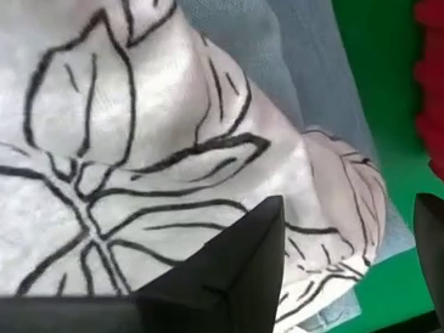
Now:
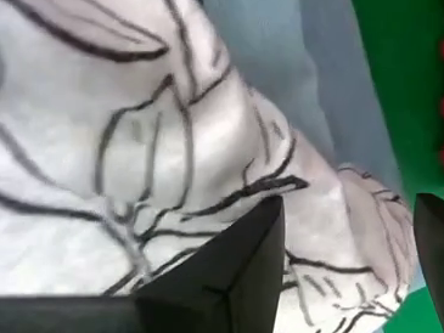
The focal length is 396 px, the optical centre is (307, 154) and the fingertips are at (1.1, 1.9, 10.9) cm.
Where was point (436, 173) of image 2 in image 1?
[411, 141]
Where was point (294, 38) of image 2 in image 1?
out of view
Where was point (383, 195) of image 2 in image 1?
[352, 157]
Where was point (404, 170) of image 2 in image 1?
[376, 135]
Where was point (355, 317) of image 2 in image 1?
[323, 281]
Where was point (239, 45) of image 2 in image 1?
out of view
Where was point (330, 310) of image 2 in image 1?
[295, 272]
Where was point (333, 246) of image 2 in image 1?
[295, 205]
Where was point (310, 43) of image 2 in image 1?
out of view
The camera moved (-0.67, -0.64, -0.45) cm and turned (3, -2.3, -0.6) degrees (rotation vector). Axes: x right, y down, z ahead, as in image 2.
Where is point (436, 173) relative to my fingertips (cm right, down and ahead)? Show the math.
Same point in image 1: (411, 141)
Lens distortion: small
With the camera's turn undone = (411, 141) rotated by (-3, 2.3, 0.6) degrees = (428, 163)
Parallax in y = 163 − 173 = -10 px
Pixels from centre = 163 − 154 = 9 px
Depth = (focal length × move down − pixels from centre × move ahead) / parallax = (396 × (-0.64) − 9 × (-0.45)) / (-10) = (-253.44 − (-4.05)) / (-10) = -249.39 / (-10) = 24.9 cm
Right of the camera = (x − centre x) × depth / focal length = (436 − 307) × 24.9 / 396 = 8.1 cm
Down from the camera = (y − centre y) × depth / focal length = (173 − 154) × 24.9 / 396 = 1.2 cm
From the fingertips = (right, down, depth) − fingertips = (8.1, 1.2, 24.9) − (1.1, 1.9, 10.9) = (7.0, -0.7, 14.0) cm
Would the fingertips close on that exact spot? no
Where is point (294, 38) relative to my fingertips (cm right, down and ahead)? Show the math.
Same point in image 1: out of view, so can't triangulate
Estimated depth ≈ 11.9 cm
Right of the camera = (x − centre x) × depth / focal length = (294 − 307) × 11.9 / 396 = -0.4 cm
Down from the camera = (y − centre y) × depth / focal length = (38 − 154) × 11.9 / 396 = -3.5 cm
From the fingertips = (right, down, depth) − fingertips = (-0.4, -3.5, 11.9) − (1.1, 1.9, 10.9) = (-1.5, -5.4, 1.0) cm
Would the fingertips close on that exact spot? no
